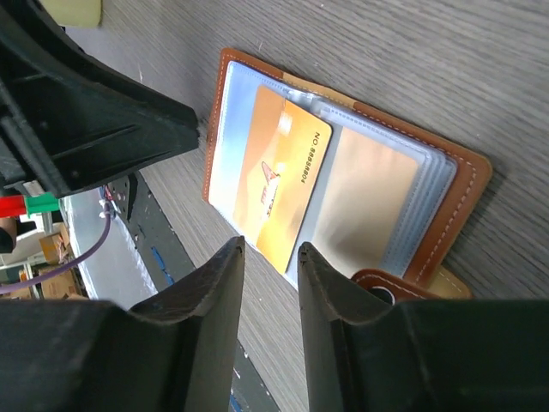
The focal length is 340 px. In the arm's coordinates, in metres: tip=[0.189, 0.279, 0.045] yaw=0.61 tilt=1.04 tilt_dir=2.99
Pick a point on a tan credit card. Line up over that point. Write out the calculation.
Tan credit card: at (288, 139)
Where the gripper would land: (305, 236)
Error right in the picture ~ -0.011 m
Error up in the picture ~ 0.045 m
Picture right, in the arm's axes = (cos(yaw), sin(yaw)) = (cos(0.61), sin(0.61)) = (0.820, 0.573)
Picture up, in the arm's axes = (-sin(yaw), cos(yaw)) = (-0.573, 0.820)
Move = error right * picture right + error up * picture up = -0.011 * (0.820, 0.573) + 0.045 * (-0.573, 0.820) = (-0.035, 0.031) m
Target = tip + move = (0.189, 0.279) + (-0.035, 0.031) = (0.154, 0.310) m
Length of the move = sqrt((-0.035)**2 + 0.031**2) = 0.047 m
Lined up before moving (within 0.02 m)? 0.047 >= 0.02, so no
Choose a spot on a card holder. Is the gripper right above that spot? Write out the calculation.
Card holder: at (424, 272)
Where the gripper would land: (305, 236)
Error right in the picture ~ 0.059 m
Error up in the picture ~ 0.002 m
Picture right, in the arm's axes = (cos(yaw), sin(yaw)) = (cos(0.61), sin(0.61)) = (0.820, 0.573)
Picture up, in the arm's axes = (-sin(yaw), cos(yaw)) = (-0.573, 0.820)
Move = error right * picture right + error up * picture up = 0.059 * (0.820, 0.573) + 0.002 * (-0.573, 0.820) = (0.047, 0.035) m
Target = tip + move = (0.189, 0.279) + (0.047, 0.035) = (0.236, 0.314) m
Length of the move = sqrt(0.047**2 + 0.035**2) = 0.059 m
Lined up (within 0.02 m)? 0.059 >= 0.02, so no
